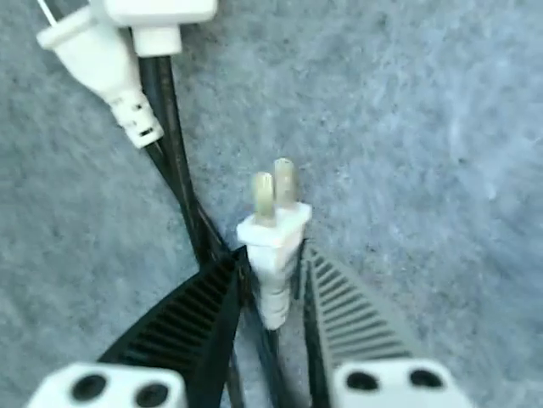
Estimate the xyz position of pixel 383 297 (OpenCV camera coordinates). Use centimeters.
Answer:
(3.6, 3.0, 12.3)

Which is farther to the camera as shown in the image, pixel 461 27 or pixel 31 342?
pixel 31 342

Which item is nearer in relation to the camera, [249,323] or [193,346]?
[193,346]

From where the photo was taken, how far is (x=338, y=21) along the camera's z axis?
3.98 inches

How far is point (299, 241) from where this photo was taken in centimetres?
11.4

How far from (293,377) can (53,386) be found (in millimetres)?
86

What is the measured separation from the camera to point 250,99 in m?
0.110

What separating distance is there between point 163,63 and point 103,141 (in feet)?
0.112

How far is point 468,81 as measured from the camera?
102mm

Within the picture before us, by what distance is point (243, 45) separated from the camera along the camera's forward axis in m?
0.106

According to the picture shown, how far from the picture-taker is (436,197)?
0.112m

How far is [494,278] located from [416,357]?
5.5cm

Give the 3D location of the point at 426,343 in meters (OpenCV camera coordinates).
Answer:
(0.051, 0.046, 0.126)

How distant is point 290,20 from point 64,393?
99mm

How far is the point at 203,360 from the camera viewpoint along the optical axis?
84 millimetres

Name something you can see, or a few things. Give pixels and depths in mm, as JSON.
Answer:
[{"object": "white block", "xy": [157, 13], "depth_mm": 87}, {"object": "white two-prong plug", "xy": [274, 237], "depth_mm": 107}]

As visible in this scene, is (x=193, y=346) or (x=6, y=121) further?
(x=6, y=121)

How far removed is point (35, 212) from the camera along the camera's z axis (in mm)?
129
